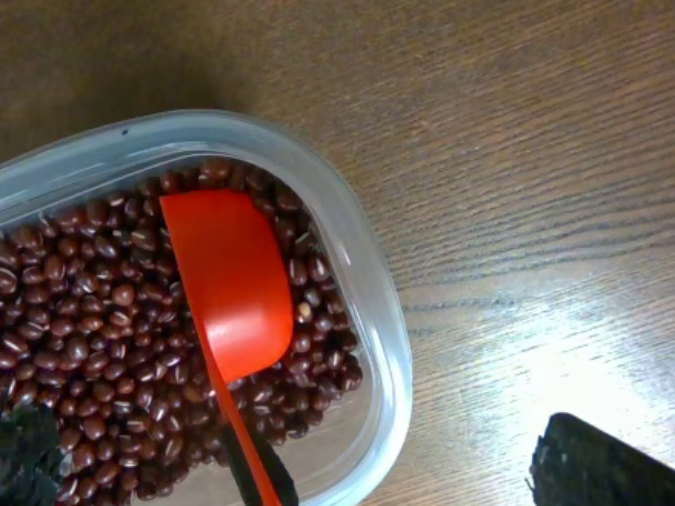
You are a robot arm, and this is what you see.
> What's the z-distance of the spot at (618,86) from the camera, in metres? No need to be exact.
The depth is 0.19 m.
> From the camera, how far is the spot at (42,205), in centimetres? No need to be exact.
It's 12 cm away.
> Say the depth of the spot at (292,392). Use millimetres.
Its depth is about 159 mm.
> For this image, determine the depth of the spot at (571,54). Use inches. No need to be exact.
It's 7 in away.
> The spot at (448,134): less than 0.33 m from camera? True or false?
true
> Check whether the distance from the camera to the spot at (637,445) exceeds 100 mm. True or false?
true
